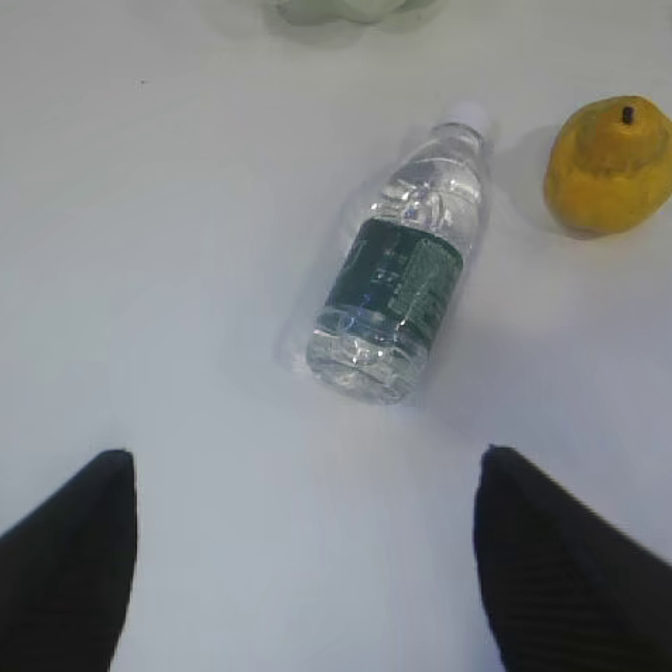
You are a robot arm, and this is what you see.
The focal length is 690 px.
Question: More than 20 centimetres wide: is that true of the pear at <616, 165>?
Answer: no

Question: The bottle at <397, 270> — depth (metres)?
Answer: approximately 0.344 metres

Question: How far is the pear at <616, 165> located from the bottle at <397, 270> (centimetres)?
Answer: approximately 12.2 centimetres

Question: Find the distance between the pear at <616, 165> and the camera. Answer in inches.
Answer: approximately 13.8 inches

